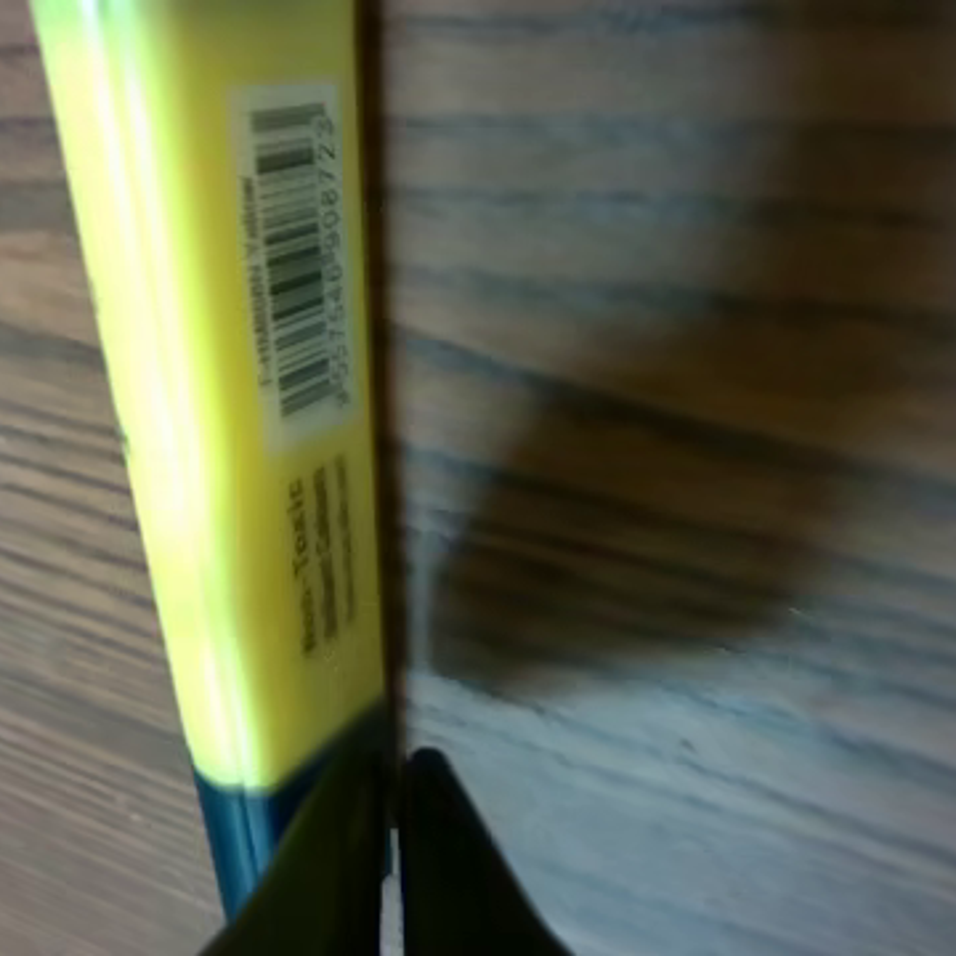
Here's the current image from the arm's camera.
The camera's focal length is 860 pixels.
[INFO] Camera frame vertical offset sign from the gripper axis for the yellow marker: up
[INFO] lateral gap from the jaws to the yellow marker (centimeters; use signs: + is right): -1.5
